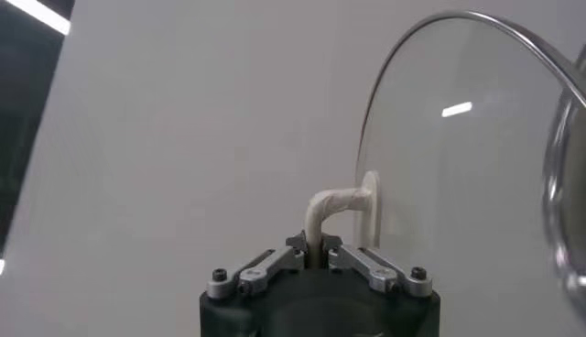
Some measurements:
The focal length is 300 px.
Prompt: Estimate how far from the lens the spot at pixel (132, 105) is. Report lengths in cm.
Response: 74.5 cm

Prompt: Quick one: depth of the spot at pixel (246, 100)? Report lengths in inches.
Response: 25.8 in

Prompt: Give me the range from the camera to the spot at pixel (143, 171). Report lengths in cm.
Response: 70.3 cm

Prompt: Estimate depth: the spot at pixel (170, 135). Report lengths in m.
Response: 0.696 m

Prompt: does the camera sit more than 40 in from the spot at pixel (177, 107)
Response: no

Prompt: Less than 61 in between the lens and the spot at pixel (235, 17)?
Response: yes

